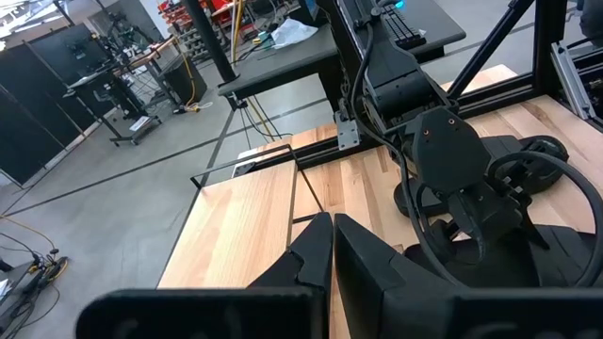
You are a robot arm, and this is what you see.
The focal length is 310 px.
How far away from the viewer does point (178, 87) sit? Use meters. A rough figure will do. -> approximately 4.2 m
the camera and point (185, 163) more than 2 m apart? Write 1 for yes and 0 for no. -> 1
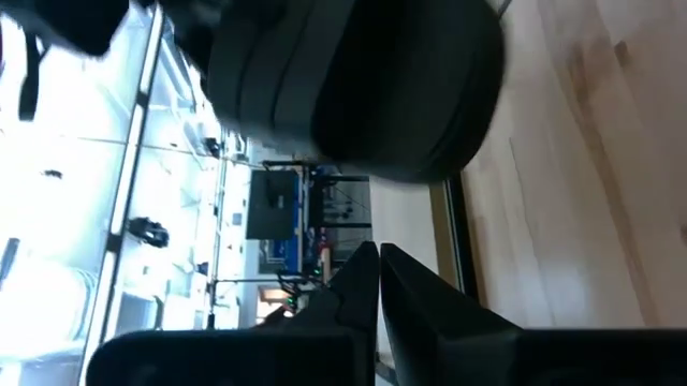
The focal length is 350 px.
How far away from the viewer does point (132, 194) sit? Use meters. A rough figure will do. -> approximately 2.7 m
the camera and point (532, 204) more than 0.91 m apart? Write 1 for yes and 0 for no. -> 0
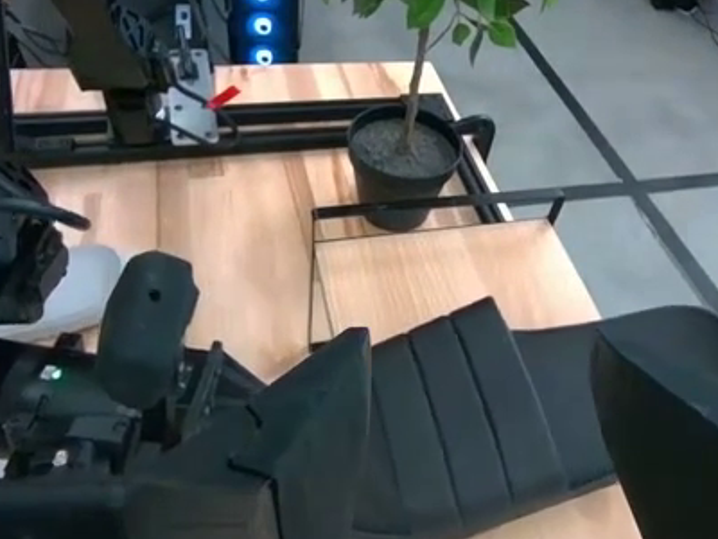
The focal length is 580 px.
How far away from the viewer does point (663, 247) sit? Use meters. A rough figure will do. -> approximately 1.9 m
the camera and point (598, 137) more than 5 m apart? Write 1 for yes and 0 for no. -> 0
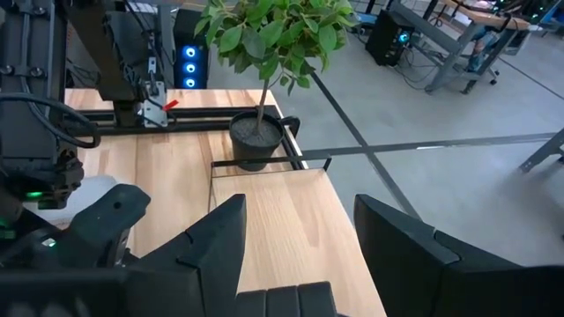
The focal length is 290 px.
How far away from the viewer does point (152, 176) sit? Use meters. A rough figure will do. -> approximately 0.6 m
the camera and point (533, 81) more than 10 m apart? Write 1 for yes and 0 for no. -> 0
